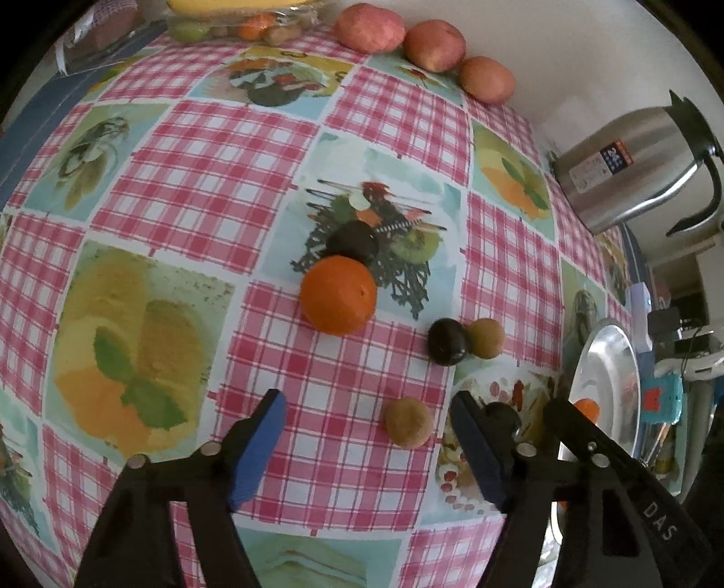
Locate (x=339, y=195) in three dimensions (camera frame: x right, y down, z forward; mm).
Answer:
(-17, -75, 156)

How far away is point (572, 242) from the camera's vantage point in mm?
240

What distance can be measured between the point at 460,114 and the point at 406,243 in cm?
18.7

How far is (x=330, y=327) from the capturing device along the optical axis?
0.120 m

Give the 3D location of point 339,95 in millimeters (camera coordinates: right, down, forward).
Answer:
(-23, -182, 172)

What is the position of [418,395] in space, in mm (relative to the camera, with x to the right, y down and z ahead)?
(29, 43, 150)

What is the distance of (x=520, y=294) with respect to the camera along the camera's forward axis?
0.191 m

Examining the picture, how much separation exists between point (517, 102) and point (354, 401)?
446 millimetres

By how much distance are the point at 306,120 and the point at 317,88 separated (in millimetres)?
48

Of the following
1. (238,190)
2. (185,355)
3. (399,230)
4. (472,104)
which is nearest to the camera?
(185,355)

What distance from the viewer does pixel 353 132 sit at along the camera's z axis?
6.63 inches

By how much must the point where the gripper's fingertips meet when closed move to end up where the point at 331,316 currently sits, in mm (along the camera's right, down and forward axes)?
(-15, -35, -13)

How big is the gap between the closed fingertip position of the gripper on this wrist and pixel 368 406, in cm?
1.4

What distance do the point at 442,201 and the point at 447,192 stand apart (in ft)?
0.038

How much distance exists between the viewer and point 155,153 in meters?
0.119

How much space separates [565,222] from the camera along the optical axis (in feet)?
0.801

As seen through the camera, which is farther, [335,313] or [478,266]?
[478,266]

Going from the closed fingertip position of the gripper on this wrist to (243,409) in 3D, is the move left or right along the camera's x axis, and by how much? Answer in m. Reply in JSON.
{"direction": "left", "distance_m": 0.059}

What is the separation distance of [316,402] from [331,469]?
0.120 feet

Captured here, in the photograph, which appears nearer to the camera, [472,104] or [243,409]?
[243,409]

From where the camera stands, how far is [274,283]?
135mm

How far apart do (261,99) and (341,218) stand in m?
0.124

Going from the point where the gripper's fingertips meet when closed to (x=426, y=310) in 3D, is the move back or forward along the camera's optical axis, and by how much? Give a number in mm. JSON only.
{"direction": "forward", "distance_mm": 31}

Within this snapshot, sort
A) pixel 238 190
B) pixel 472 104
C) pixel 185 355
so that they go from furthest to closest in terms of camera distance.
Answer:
pixel 472 104 > pixel 238 190 > pixel 185 355

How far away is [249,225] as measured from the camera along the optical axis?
0.444ft

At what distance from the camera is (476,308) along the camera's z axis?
17.5cm
